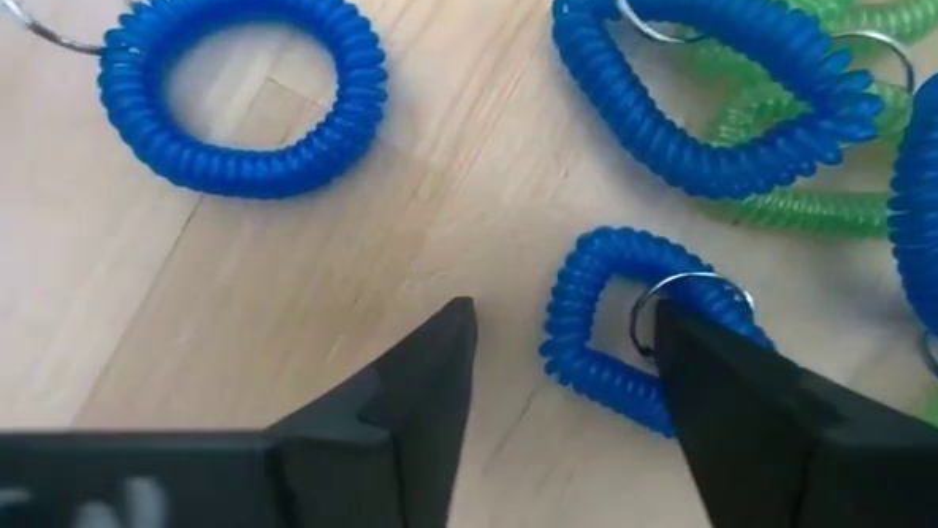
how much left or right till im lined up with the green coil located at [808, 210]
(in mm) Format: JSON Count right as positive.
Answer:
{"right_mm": 47}
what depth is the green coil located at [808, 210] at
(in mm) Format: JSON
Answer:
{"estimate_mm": 97}
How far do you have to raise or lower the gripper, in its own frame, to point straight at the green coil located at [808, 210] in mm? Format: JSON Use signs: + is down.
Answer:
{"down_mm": -28}
